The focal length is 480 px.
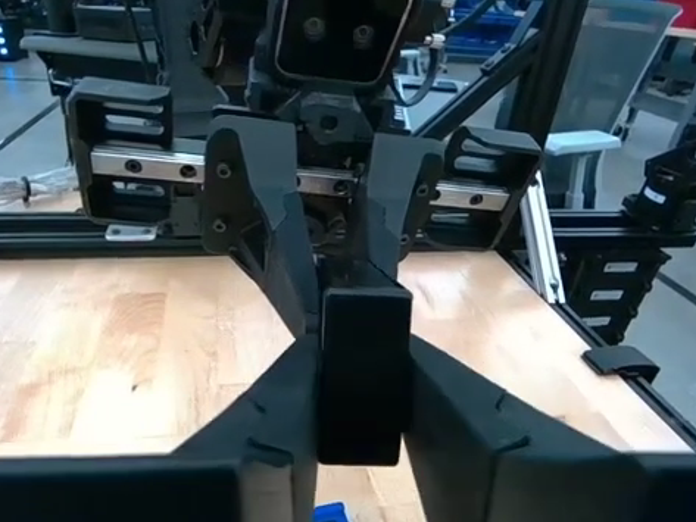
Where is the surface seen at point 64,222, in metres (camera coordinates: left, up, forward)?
(0.308, 0.042, 0.492)

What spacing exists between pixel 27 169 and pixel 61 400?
9.512ft

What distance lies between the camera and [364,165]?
0.194 meters

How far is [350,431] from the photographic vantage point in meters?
0.089

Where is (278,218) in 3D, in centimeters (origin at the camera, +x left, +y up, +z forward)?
(2.2, 1.3, 14.8)

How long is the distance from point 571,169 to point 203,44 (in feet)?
4.347

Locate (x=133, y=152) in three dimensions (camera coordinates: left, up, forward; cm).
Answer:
(8.1, 4.1, 17.3)

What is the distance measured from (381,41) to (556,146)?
1.227 meters

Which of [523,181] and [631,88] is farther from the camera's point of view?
[631,88]

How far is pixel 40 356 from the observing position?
34.6 cm

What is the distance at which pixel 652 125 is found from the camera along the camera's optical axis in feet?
14.047

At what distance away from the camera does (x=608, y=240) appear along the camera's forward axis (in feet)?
2.000

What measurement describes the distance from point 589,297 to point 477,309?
0.830 ft

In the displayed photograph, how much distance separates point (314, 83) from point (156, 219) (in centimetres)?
8.6

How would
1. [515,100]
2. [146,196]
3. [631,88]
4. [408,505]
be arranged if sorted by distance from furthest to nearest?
1. [631,88]
2. [515,100]
3. [408,505]
4. [146,196]

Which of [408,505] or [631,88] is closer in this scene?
[408,505]

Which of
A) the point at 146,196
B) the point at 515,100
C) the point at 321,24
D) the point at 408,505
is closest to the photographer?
the point at 321,24

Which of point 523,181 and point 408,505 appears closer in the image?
point 523,181

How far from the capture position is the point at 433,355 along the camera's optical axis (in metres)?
0.094

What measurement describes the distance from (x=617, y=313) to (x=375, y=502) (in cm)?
52.0

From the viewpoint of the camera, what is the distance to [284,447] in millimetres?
60

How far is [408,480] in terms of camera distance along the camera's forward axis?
0.296 m

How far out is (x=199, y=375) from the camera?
35.0cm
